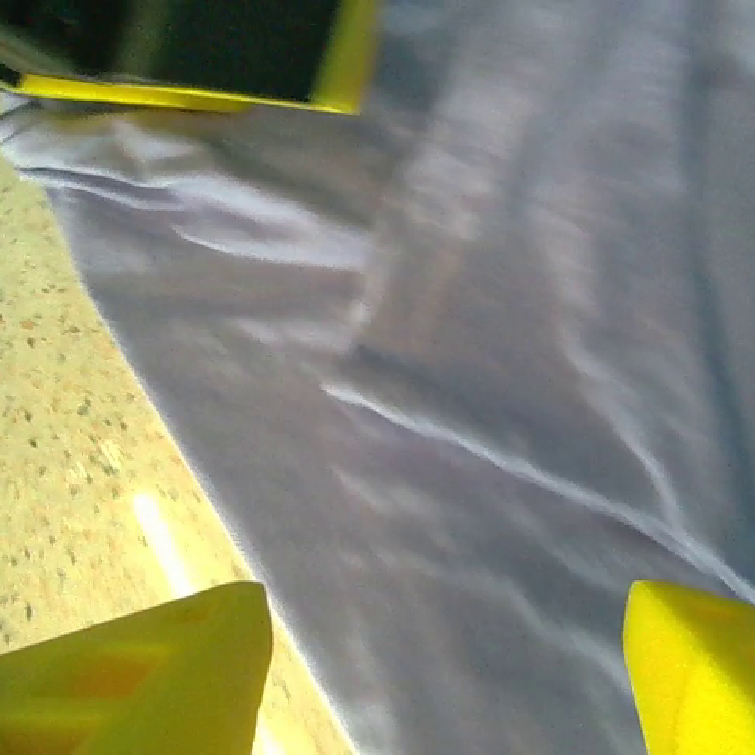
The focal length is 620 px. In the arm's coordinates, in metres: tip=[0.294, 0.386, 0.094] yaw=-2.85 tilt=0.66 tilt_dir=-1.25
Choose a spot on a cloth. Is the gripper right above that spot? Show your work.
Cloth: at (549, 331)
Where the gripper would land: (452, 566)
Gap right in the picture ≈ 0.028 m
Gap up in the picture ≈ 0.065 m
Picture right, in the arm's axes = (cos(yaw), sin(yaw)) = (cos(-2.85), sin(-2.85)) = (-0.958, -0.287)
Picture up, in the arm's axes = (-sin(yaw), cos(yaw)) = (0.287, -0.958)
Move = gap right × picture right + gap up × picture up = 0.028 × (-0.958, -0.287) + 0.065 × (0.287, -0.958) = (-0.008, -0.070) m
Goal = tip + move = (0.294, 0.386) + (-0.008, -0.070) = (0.286, 0.316) m
Distance to move = √((-0.008)² + (-0.070)²) = 0.070 m
Lined up (within 0.02 m)? 0.070 ≥ 0.02, so no
